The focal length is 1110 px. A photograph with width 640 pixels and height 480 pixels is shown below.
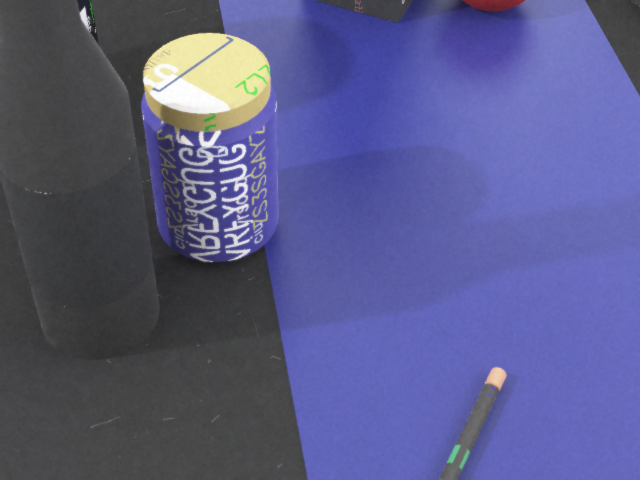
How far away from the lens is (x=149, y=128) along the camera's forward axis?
21.06 inches

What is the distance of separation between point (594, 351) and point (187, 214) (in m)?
0.215

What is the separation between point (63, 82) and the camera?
434 mm

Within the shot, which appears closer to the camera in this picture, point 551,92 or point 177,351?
point 177,351

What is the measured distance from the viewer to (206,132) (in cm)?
52.3

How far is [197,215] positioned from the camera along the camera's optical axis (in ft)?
1.832

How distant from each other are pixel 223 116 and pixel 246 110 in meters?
0.012

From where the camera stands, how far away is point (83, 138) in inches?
17.61

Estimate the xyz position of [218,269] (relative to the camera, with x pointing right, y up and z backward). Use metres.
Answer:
(-0.054, -0.016, -0.588)

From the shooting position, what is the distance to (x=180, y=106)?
51.3 centimetres

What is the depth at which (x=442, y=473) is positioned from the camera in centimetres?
49.8

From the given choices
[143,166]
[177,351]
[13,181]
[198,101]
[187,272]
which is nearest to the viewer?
[13,181]

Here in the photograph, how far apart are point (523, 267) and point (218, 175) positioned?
0.173m

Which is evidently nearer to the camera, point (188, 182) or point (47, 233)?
point (47, 233)

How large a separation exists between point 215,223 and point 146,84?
0.081 meters

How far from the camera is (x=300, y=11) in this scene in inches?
29.38

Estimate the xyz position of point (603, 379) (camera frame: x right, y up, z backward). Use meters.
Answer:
(0.138, -0.068, -0.542)
